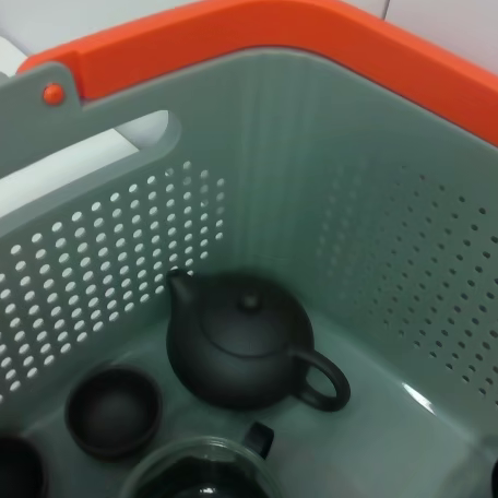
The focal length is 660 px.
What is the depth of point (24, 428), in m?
0.351
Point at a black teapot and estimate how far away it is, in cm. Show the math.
Pixel: (240, 344)
Endpoints: (257, 408), (260, 279)
Apparent size = √((260 − 257)² + (408 − 279)²) = 129 px
True size ≈ 6.8 cm
Depth = focal length × true size / apparent size = 660 × 6.8 / 129 = 34.8 cm
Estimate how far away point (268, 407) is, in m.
0.374
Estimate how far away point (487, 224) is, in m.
0.291
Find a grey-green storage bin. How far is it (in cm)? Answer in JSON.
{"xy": [335, 158], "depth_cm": 33.0}
